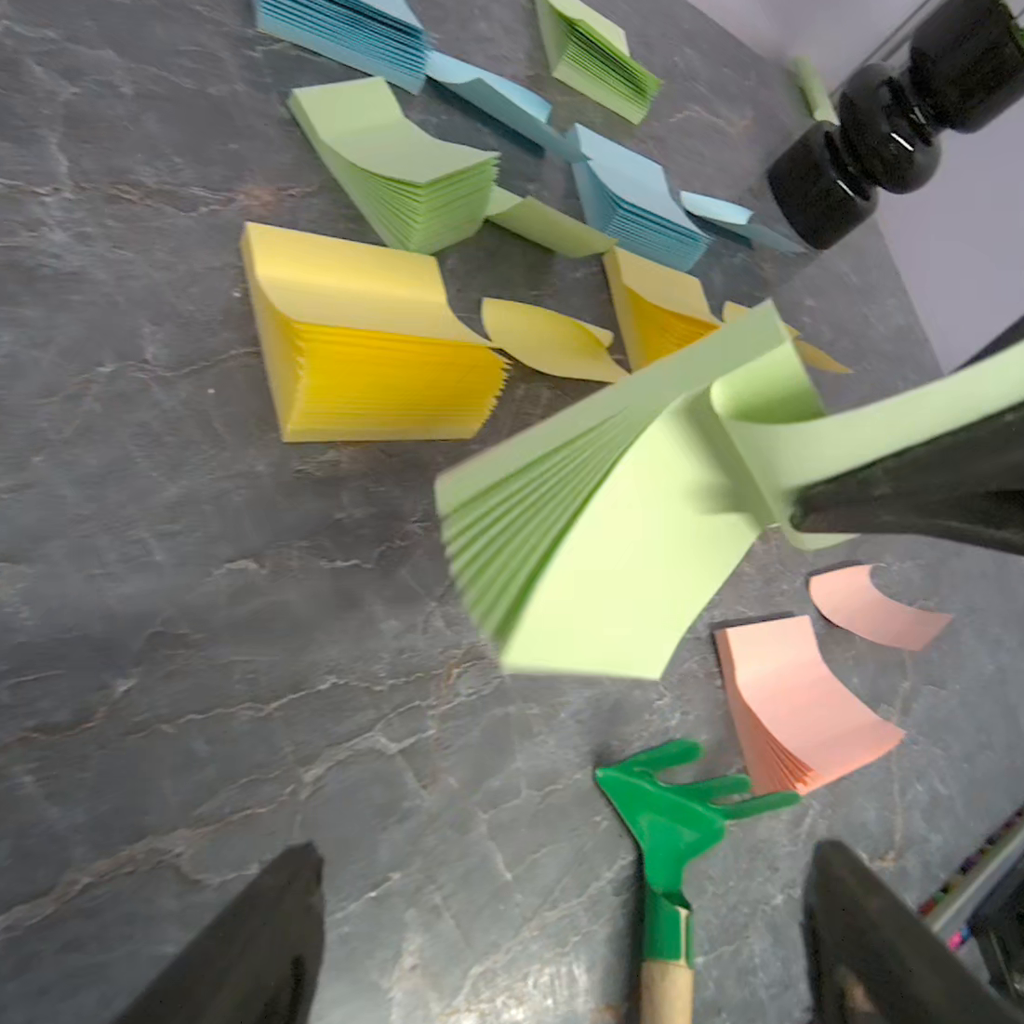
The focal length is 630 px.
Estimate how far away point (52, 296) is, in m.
0.19
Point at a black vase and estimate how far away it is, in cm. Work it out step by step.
Location: (974, 69)
Opposite edges: (861, 67), (938, 162)
Size in the image = √((938 − 861)² + (162 − 67)²) = 122 px
Physical size ≈ 9.3 cm
Distance from the camera = focal length × physical size / size in the image = 630 × 9.3 / 122 = 48.0 cm
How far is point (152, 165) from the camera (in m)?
0.22
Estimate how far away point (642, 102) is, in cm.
43.6
